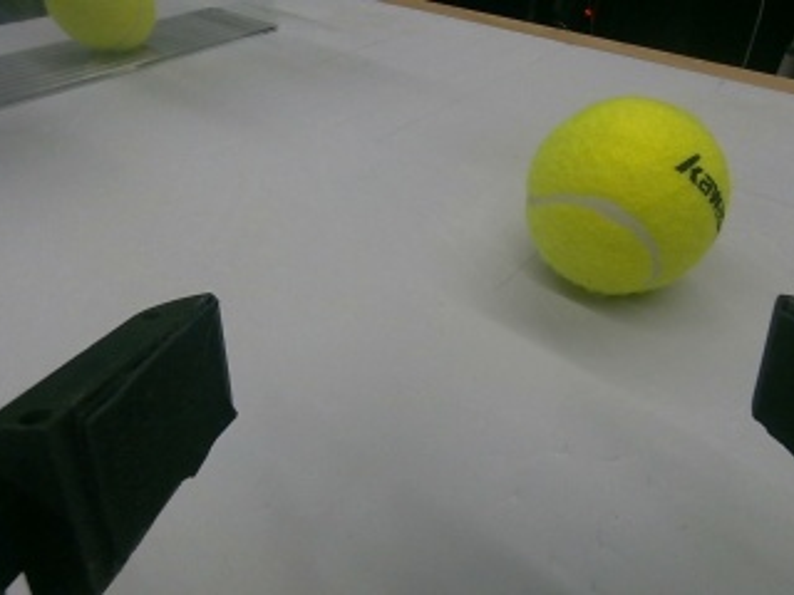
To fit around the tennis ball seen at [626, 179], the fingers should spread 60 mm.
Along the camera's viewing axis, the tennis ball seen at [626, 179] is 155 mm out.
